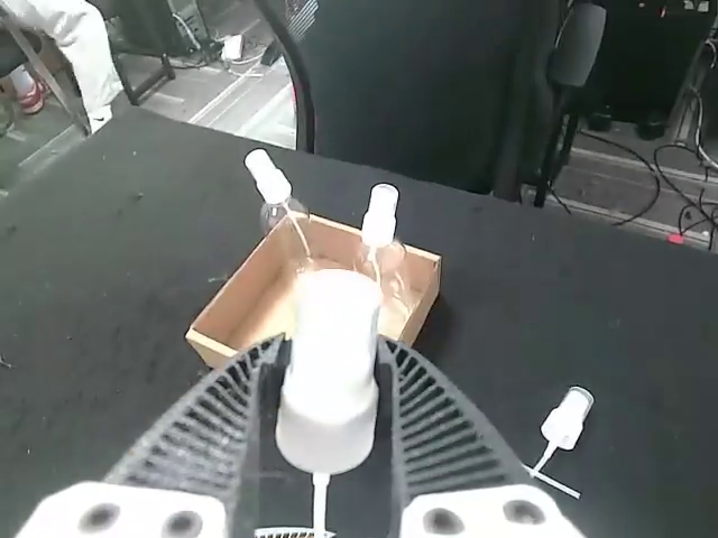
From where this photo was taken, how far away is point <238, 177>? I need it in meters.

0.575

Can you estimate how far point <100, 194> is from point <481, 22>? I need it in meters.

0.485

Is point <625, 136> less than 1 m from the camera? Reply YES or NO.

NO

Find the distance between point <481, 22> and the camera. I need it in meters.

0.583

Is point <482, 353> nearer than 0.67 m to the camera or not? Reply YES or NO.

YES

